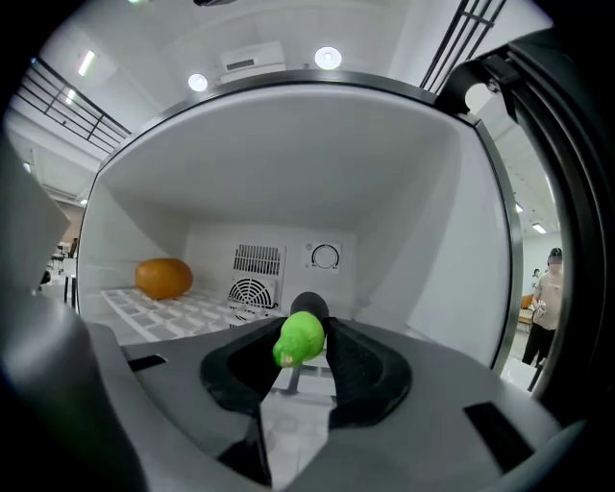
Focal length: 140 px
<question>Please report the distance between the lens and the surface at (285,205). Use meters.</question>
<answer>0.166 meters</answer>
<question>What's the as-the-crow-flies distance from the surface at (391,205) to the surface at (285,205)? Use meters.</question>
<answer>0.113 meters</answer>
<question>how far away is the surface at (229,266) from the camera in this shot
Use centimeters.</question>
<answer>25.0 centimeters</answer>
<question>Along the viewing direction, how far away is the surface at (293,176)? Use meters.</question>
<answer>0.112 meters</answer>
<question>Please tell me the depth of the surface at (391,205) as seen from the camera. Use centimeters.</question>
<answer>11.9 centimeters</answer>
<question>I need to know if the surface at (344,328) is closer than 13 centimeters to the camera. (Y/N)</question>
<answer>Y</answer>
